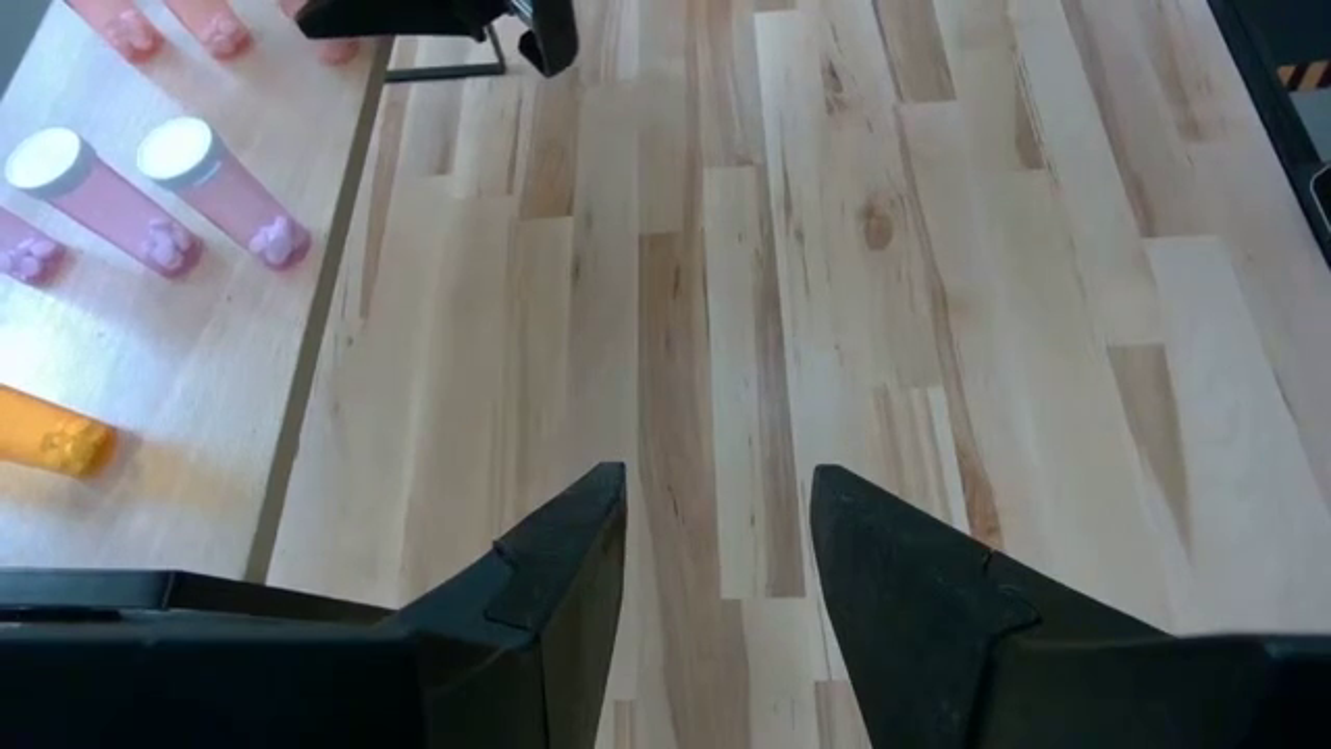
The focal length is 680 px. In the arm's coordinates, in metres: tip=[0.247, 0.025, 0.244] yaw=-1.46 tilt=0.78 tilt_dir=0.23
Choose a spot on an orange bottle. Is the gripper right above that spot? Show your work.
Orange bottle: pixel (53, 440)
Where the gripper would land: (748, 622)
Offset right in the picture ≈ -0.261 m
Offset up in the picture ≈ 0.056 m
Picture right, in the arm's axes = (cos(yaw), sin(yaw)) = (cos(-1.46), sin(-1.46)) = (0.111, -0.994)
Picture up, in the arm's axes = (-sin(yaw), cos(yaw)) = (0.994, 0.111)
Move = offset right × picture right + offset up × picture up = -0.261 × (0.111, -0.994) + 0.056 × (0.994, 0.111) = (0.027, 0.266) m
Goal = tip + move = (0.247, 0.025) + (0.027, 0.266) = (0.274, 0.291) m
Length of the move = √(0.027² + 0.266²) = 0.267 m
Lined up (within 0.02 m)? 0.267 ≥ 0.02, so no
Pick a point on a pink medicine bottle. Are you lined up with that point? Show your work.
Pink medicine bottle: pixel (34, 259)
Where the gripper would land: (748, 622)
Offset right in the picture ≈ -0.285 m
Offset up in the picture ≈ 0.130 m
Picture right, in the arm's axes = (cos(yaw), sin(yaw)) = (cos(-1.46), sin(-1.46)) = (0.111, -0.994)
Picture up, in the arm's axes = (-sin(yaw), cos(yaw)) = (0.994, 0.111)
Move = offset right × picture right + offset up × picture up = -0.285 × (0.111, -0.994) + 0.130 × (0.994, 0.111) = (0.098, 0.298) m
Goal = tip + move = (0.247, 0.025) + (0.098, 0.298) = (0.345, 0.323) m
Length of the move = √(0.098² + 0.298²) = 0.314 m
Lined up (within 0.02 m)? 0.314 ≥ 0.02, so no
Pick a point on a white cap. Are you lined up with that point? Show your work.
White cap: pixel (48, 167)
Where the gripper would land: (748, 622)
Offset right in the picture ≈ -0.229 m
Offset up in the picture ≈ 0.132 m
Picture right, in the arm's axes = (cos(yaw), sin(yaw)) = (cos(-1.46), sin(-1.46)) = (0.111, -0.994)
Picture up, in the arm's axes = (-sin(yaw), cos(yaw)) = (0.994, 0.111)
Move = offset right × picture right + offset up × picture up = -0.229 × (0.111, -0.994) + 0.132 × (0.994, 0.111) = (0.106, 0.242) m
Goal = tip + move = (0.247, 0.025) + (0.106, 0.242) = (0.353, 0.267) m
Length of the move = √(0.106² + 0.242²) = 0.264 m
Lined up (within 0.02 m)? 0.264 ≥ 0.02, so no
